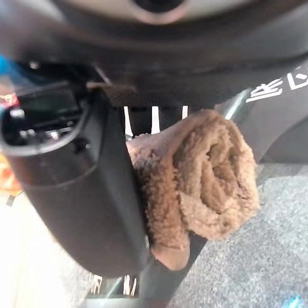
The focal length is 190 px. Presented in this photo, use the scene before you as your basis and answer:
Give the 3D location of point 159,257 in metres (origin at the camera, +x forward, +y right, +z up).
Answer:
(0.084, 0.002, -0.045)

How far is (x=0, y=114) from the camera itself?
54mm

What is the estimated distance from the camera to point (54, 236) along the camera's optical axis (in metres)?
0.070

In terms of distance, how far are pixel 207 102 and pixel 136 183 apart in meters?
0.041

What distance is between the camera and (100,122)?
0.193 ft

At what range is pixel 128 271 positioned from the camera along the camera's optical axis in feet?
0.282

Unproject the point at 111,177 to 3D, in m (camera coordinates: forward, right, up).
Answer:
(0.061, -0.014, -0.007)

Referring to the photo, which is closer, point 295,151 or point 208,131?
point 208,131

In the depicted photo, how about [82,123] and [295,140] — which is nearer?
[82,123]

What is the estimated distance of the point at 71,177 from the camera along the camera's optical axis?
0.055m

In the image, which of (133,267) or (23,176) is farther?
(133,267)

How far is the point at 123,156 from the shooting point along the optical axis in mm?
68

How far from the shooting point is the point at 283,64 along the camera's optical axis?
0.174 ft

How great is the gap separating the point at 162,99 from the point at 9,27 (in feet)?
0.148

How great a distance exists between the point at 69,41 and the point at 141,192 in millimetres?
55

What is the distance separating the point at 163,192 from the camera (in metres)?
0.074

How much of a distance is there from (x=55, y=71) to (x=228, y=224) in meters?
0.081
